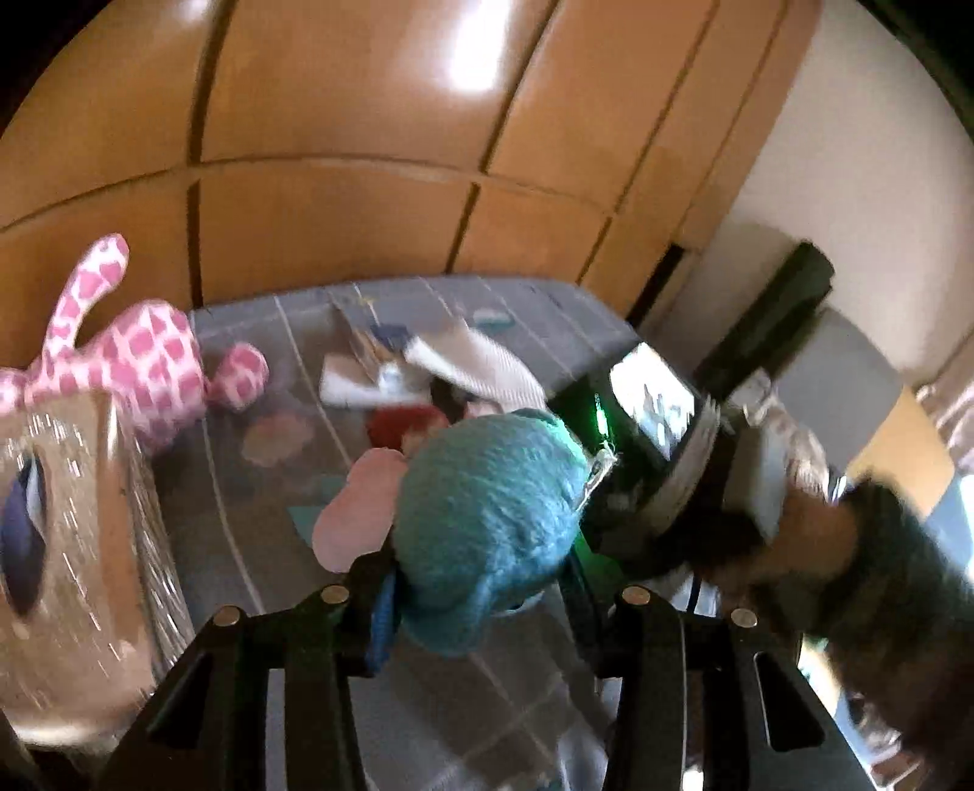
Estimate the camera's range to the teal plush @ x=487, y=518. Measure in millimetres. 87
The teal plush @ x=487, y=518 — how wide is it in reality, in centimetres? 4.8
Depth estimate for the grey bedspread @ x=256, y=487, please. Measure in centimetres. 22.5
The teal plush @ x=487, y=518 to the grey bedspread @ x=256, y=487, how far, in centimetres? 21.3
